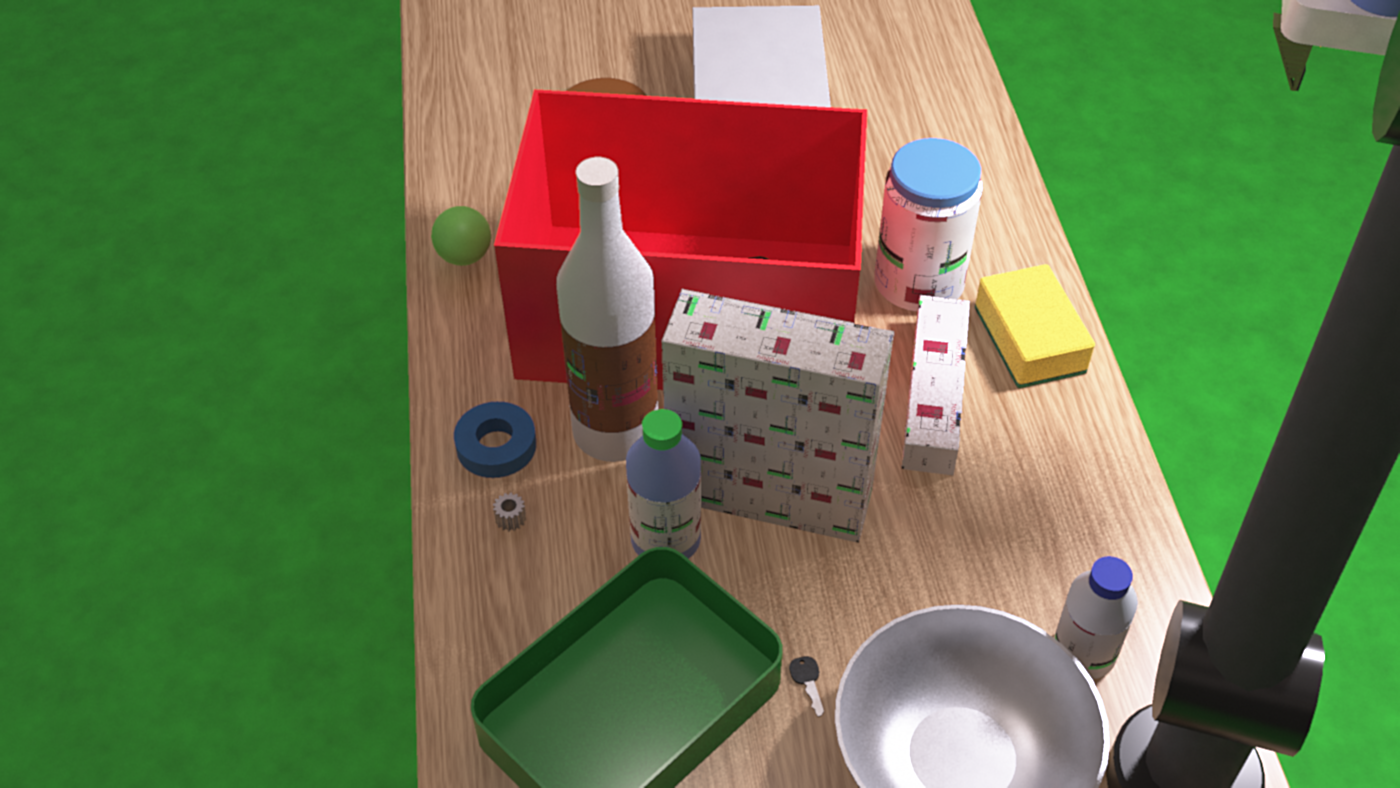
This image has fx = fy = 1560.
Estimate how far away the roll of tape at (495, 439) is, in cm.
131.0
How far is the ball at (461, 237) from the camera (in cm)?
145.4
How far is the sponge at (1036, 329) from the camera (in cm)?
146.9
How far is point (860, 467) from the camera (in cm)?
122.0
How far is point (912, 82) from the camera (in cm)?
168.0
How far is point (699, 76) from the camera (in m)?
1.588
